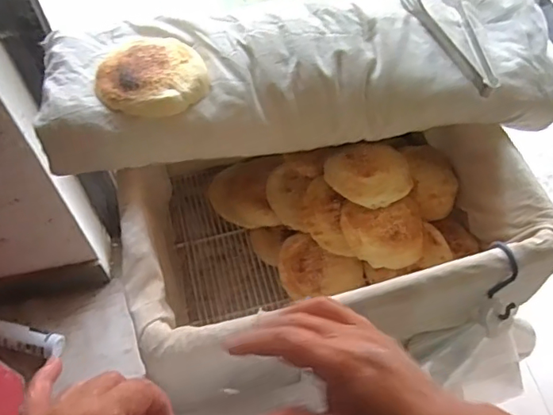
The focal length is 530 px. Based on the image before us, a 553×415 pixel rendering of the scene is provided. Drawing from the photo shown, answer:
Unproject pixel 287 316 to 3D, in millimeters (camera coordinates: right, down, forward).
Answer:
(7, 69, 339)

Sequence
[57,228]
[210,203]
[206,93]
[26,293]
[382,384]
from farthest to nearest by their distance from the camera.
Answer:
[26,293] → [57,228] → [210,203] → [206,93] → [382,384]

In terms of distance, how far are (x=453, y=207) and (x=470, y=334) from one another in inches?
8.28

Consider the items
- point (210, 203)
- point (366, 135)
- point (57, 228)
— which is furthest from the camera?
point (57, 228)

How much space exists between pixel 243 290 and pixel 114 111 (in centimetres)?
33.6

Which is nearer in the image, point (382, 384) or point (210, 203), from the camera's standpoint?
point (382, 384)

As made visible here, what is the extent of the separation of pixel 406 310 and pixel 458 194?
10.33 inches

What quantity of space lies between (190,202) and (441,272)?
45.8 centimetres

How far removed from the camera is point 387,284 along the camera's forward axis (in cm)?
64.1

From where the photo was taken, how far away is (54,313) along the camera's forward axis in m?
1.422

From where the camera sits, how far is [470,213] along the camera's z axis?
87.6 cm

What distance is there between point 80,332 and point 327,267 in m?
0.831

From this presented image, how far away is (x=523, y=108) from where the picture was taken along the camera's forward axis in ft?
2.430

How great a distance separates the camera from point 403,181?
0.792m

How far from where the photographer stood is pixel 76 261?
1306 millimetres

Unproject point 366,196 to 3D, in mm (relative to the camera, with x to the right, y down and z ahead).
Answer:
(132, -16, 770)

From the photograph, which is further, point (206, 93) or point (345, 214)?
point (345, 214)

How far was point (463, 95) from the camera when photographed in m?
0.730

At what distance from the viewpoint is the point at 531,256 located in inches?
25.55

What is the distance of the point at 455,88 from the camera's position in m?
0.730

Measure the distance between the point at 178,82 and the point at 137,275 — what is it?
25.3 cm

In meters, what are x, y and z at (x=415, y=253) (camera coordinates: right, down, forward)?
(0.205, 0.068, 0.786)
